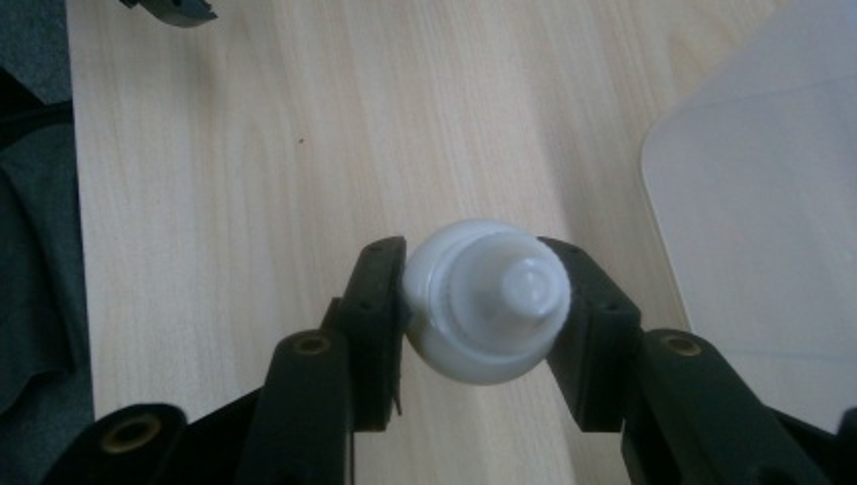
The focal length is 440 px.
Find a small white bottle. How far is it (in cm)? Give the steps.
Pixel: (482, 302)
Edges: (407, 303), (568, 303)
Size in pixels = 568 - 407 = 161 px
Actual size ≈ 3.0 cm
Depth = focal length * actual size / size in pixels = 440 * 3.0 / 161 = 8.2 cm
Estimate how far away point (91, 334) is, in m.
0.154
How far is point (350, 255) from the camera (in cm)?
16.4
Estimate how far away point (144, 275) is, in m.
0.159
